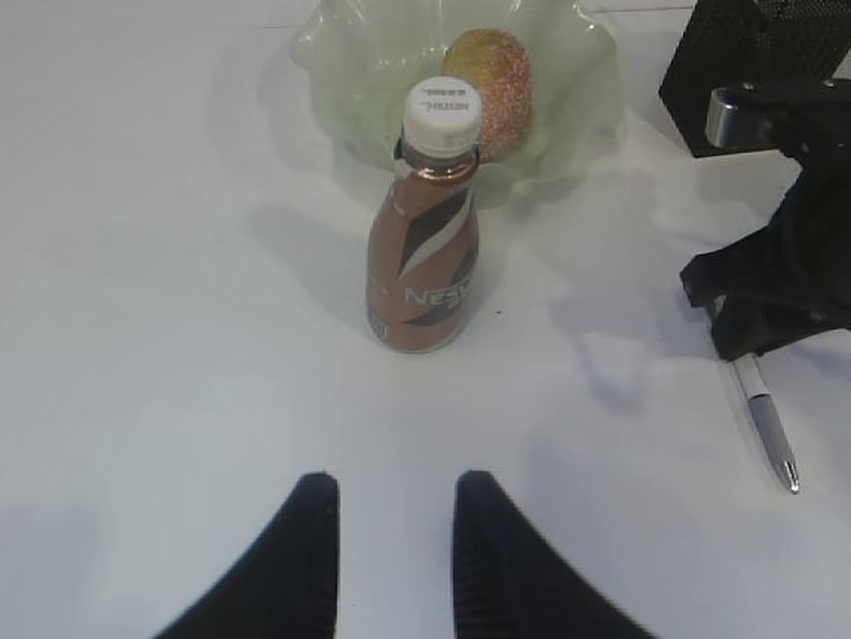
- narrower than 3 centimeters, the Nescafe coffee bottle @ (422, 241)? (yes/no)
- No
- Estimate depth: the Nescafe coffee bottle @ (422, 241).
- Approx. 0.345 meters
